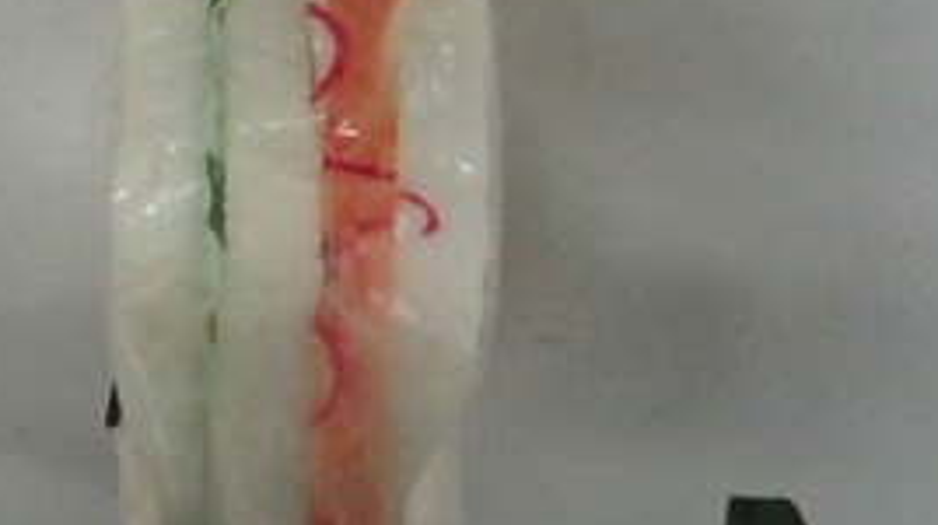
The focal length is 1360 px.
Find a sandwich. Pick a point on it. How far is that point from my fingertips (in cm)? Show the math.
Where the fingertips would meet: at (335, 516), depth ≈ 16.3 cm
Sandwich: at (302, 432), depth ≈ 16.0 cm
Ahead = object depth - fingertip depth = 16.0 - 16.3 = -0.3 cm
Right of the fingertips ≈ -0.4 cm
Down from the fingertips ≈ -1.1 cm
Straight-line distance = √(ahead² + right² + down²) = √((-0.3)² + (-0.4)² + (-1.1)²) = 1.2 cm
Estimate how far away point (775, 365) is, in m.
0.256
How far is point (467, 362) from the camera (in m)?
0.170
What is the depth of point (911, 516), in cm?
26.7
